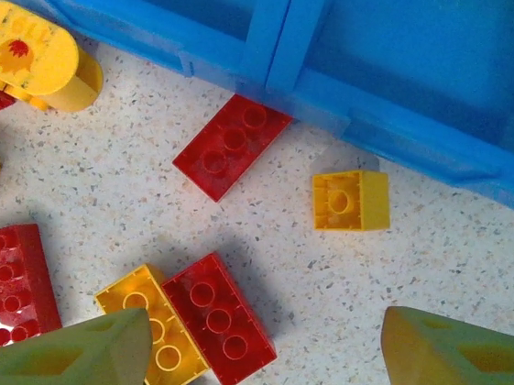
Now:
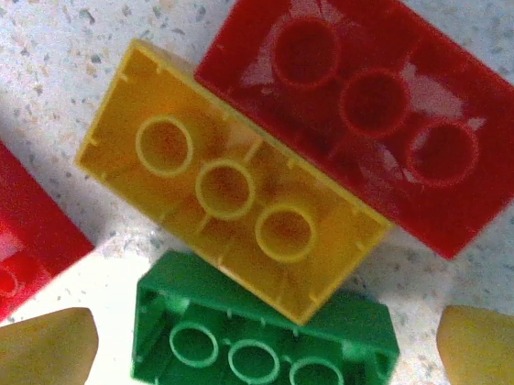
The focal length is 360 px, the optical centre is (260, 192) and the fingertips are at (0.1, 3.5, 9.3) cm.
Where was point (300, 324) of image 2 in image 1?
out of view
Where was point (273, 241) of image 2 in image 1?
[162, 360]
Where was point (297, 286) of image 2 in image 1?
[163, 383]
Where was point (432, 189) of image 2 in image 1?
[230, 359]
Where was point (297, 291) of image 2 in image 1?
out of view
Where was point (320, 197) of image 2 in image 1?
[188, 347]
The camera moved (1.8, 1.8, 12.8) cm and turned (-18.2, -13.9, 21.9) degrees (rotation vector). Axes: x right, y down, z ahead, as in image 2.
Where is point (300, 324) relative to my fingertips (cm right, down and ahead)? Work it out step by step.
Match in image 1: out of view, so can't triangulate
Depth ≈ 8.2 cm
Right of the camera = (x - centre x) * depth / focal length = (300 - 260) * 8.2 / 360 = 0.9 cm
Down from the camera = (y - centre y) * depth / focal length = (324 - 192) * 8.2 / 360 = 3.0 cm
From the fingertips = (right, down, depth) - fingertips = (0.9, 3.0, 8.2) - (0.1, 3.5, 9.3) = (0.8, -0.5, -1.1) cm
Would closing now pinch that exact spot? yes
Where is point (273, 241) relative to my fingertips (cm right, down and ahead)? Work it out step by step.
Match in image 1: (162, 360)
Lens distortion: small
With the camera's turn undone = (162, 360) rotated by (18.2, 13.9, -21.9) degrees = (296, 241)
Disparity in x = 296 - 273 = 23 px
Pixels from centre = 296 - 260 = 36 px
Depth = (focal length * move right - pixels from centre * move ahead) / disparity = (360 * 1.8 - 36 * 12.8) / 23 = (648 - 460.8) / 23 = 187.2 / 23 = 8.1 cm
Right of the camera = (x - centre x) * depth / focal length = (273 - 260) * 8.1 / 360 = 0.3 cm
Down from the camera = (y - centre y) * depth / focal length = (241 - 192) * 8.1 / 360 = 1.1 cm
From the fingertips = (right, down, depth) - fingertips = (0.3, 1.1, 8.1) - (0.1, 3.5, 9.3) = (0.2, -2.4, -1.2) cm
Would closing now pinch that exact spot? no
